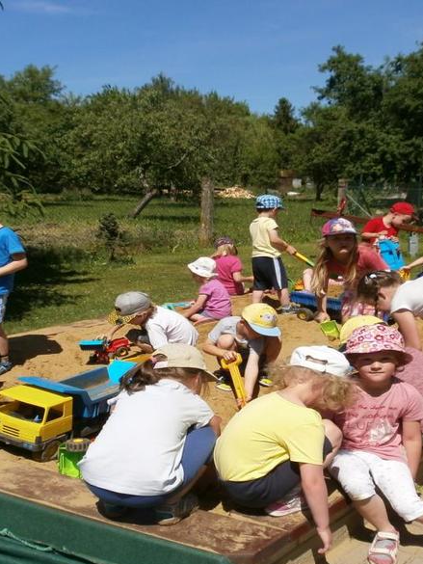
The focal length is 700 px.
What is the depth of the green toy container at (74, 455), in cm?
398.2
